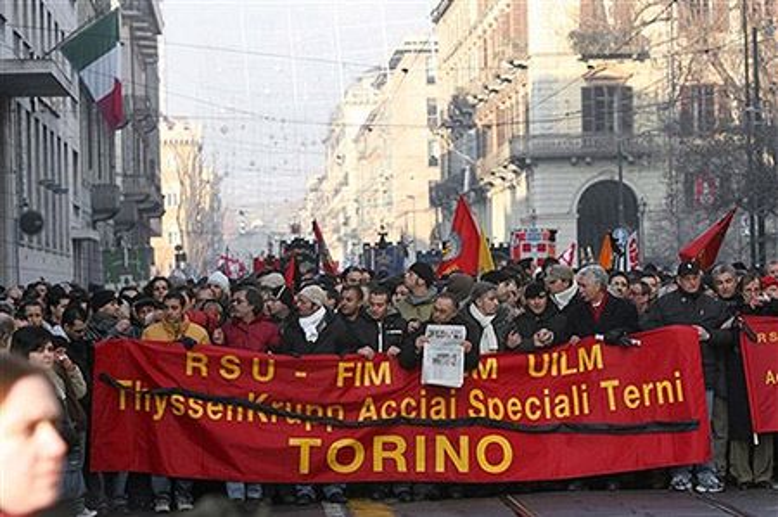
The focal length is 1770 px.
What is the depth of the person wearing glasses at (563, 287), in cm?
1367.2
